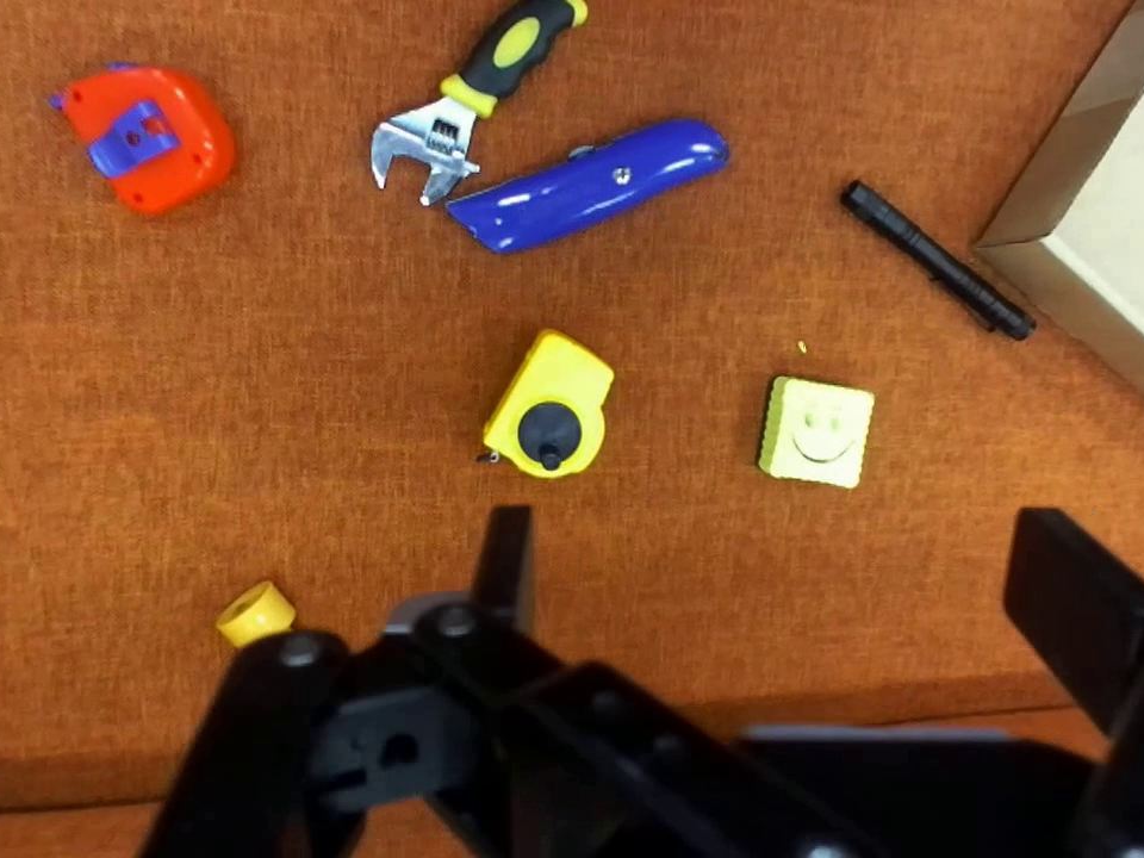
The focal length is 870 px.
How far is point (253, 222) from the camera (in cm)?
39.5
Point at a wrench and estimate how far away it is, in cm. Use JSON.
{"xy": [466, 101], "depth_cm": 39.5}
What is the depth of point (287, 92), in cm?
39.3
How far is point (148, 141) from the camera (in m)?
0.350
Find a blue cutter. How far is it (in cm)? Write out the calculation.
Location: (591, 186)
Edge pixels: (471, 233), (721, 136)
Apparent size = √((721 − 471)² + (233 − 136)²) = 268 px
Actual size ≈ 12.9 cm
Depth = focal length × actual size ÷ apparent size = 870 × 12.9 ÷ 268 = 41.9 cm
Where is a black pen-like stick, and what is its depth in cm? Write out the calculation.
Location: (937, 259)
Edge pixels: (844, 189), (1027, 337)
Apparent size = √((1027 − 844)² + (337 − 189)²) = 235 px
Actual size ≈ 13.1 cm
Depth = focal length × actual size ÷ apparent size = 870 × 13.1 ÷ 235 = 48.5 cm
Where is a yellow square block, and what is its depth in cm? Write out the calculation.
Location: (818, 431)
Edge pixels: (764, 424), (866, 441)
Apparent size = √((866 − 764)² + (441 − 424)²) = 103 px
Actual size ≈ 5.4 cm
Depth = focal length × actual size ÷ apparent size = 870 × 5.4 ÷ 103 = 45.6 cm
